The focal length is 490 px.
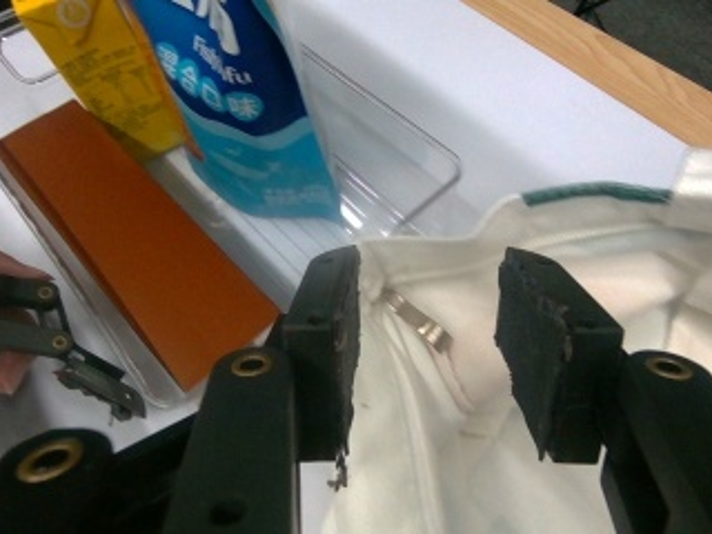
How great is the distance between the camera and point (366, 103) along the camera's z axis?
34.0cm

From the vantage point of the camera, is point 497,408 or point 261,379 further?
point 497,408

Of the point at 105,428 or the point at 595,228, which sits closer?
the point at 595,228

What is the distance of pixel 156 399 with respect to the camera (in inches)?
9.79

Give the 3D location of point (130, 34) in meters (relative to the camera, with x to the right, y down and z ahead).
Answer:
(-0.116, -0.120, 0.254)

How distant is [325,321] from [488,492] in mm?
181

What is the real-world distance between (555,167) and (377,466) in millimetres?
230

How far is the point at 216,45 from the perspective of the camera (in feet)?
0.600

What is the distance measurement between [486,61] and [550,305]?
0.325 metres

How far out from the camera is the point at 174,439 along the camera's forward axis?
67 millimetres

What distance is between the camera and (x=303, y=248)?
28.6cm

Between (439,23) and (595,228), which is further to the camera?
(439,23)

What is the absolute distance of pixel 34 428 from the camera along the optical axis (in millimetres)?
247

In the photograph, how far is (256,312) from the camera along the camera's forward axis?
0.655ft

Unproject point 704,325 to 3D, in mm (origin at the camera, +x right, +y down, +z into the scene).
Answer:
(160, 27, 212)

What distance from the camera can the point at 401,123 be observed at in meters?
0.329

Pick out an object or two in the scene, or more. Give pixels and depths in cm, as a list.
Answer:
- tray [379, 143]: 32.1 cm

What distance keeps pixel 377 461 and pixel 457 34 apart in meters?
0.332
